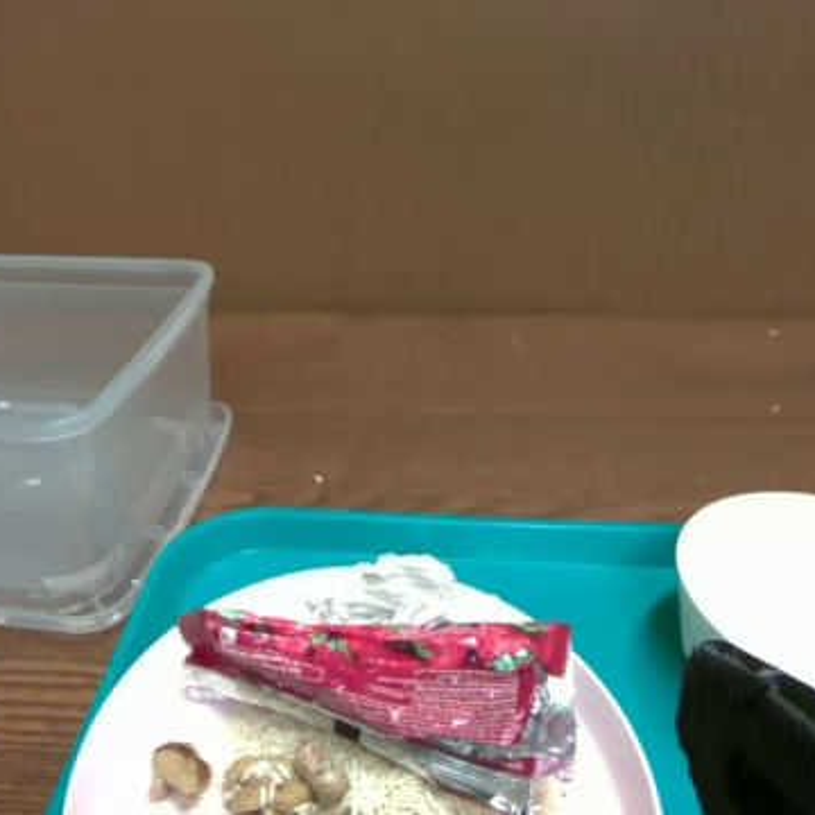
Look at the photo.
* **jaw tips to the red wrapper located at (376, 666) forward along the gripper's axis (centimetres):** 10.9
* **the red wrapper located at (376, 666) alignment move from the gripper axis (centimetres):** right 1.4, then down 11.0
